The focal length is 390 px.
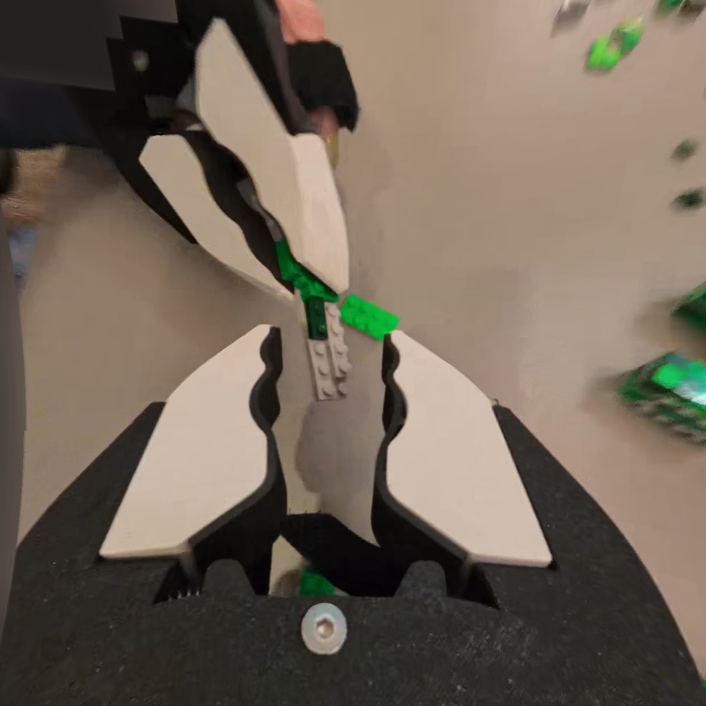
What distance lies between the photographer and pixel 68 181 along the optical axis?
0.25 metres

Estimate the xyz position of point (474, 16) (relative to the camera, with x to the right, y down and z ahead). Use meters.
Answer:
(0.081, -0.226, 0.273)

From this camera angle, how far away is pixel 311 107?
0.14 m

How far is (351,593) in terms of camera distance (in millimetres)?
185

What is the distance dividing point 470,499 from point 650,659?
2.9 cm

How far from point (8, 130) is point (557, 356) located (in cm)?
36.3

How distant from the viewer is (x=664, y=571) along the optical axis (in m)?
0.19

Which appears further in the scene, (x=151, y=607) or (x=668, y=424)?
(x=668, y=424)

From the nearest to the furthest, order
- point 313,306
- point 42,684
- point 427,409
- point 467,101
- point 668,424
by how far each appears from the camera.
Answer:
1. point 42,684
2. point 427,409
3. point 313,306
4. point 668,424
5. point 467,101

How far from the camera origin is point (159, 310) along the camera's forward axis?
226mm

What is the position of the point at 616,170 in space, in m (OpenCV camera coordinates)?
(0.154, -0.107, 0.241)

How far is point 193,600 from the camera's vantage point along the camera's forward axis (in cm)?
5.0

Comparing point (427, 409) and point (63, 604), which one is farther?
point (427, 409)

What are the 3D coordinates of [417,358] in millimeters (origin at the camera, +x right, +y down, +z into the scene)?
(18, 2, 112)

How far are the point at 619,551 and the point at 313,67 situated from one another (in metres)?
0.16

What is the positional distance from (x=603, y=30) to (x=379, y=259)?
8.38 inches

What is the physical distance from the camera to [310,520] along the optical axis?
0.634 ft

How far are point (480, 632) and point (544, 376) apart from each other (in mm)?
186

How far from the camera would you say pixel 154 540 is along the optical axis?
60 millimetres

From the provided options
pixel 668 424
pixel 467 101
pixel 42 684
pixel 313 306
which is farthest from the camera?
pixel 467 101

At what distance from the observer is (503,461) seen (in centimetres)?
8.0

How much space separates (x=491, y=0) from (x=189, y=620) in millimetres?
373

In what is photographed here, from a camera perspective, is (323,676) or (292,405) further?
(292,405)
